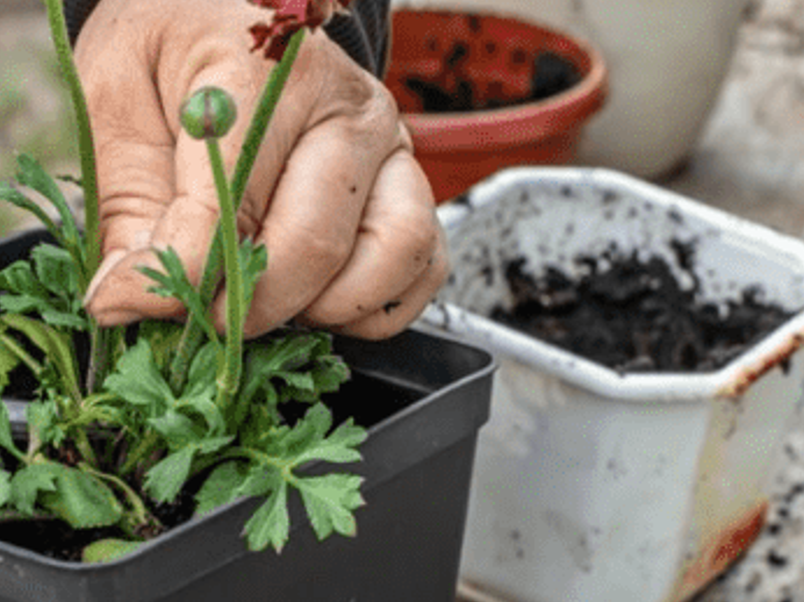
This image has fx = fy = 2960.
<question>I'm trying to tell which is farther from the camera, the terracotta pot at pixel (486, 80) or the green plant at pixel (142, 377).</question>
<answer>The terracotta pot</answer>
<question>Estimate how far the green plant at pixel (142, 377) lies from the terracotta pot at pixel (486, 80) in the physical scene. I need it in inches.</question>
<answer>18.0 inches</answer>
